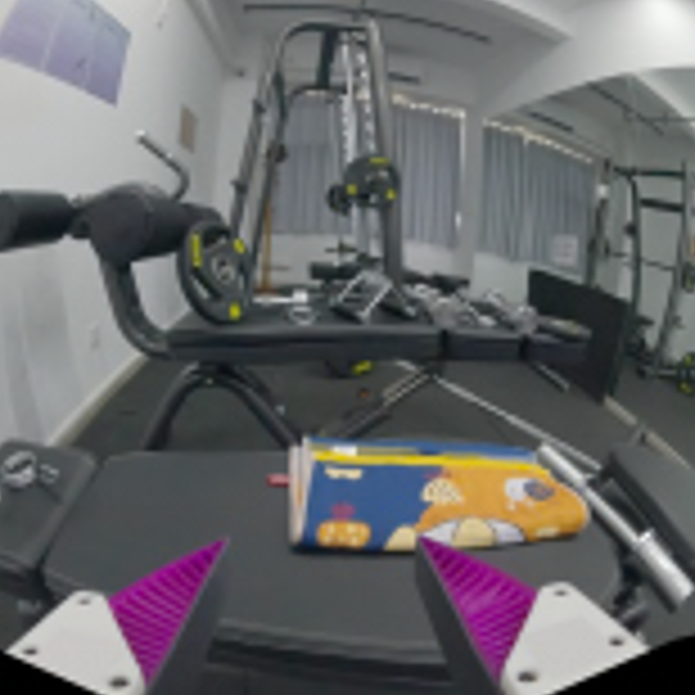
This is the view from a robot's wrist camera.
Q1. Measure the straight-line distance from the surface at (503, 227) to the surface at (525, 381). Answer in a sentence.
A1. The segment joining the surface at (503, 227) and the surface at (525, 381) has a length of 10.6 feet.

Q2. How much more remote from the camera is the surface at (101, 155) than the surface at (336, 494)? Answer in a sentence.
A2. With the surface at (336, 494) set to zero depth, the surface at (101, 155) sits at 3.1 feet.

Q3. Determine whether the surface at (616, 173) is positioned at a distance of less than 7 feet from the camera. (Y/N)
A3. N.

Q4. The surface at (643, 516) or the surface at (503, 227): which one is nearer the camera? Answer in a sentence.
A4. From the camera's viewpoint, the closer of the surface at (643, 516) and the surface at (503, 227) is the surface at (643, 516).

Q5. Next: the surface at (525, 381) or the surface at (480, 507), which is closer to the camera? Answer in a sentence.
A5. For the surface at (525, 381) versus the surface at (480, 507), closer to the camera is the surface at (480, 507).

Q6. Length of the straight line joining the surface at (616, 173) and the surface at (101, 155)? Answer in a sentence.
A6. Going straight from the surface at (616, 173) to the surface at (101, 155) covers 18.3 feet.

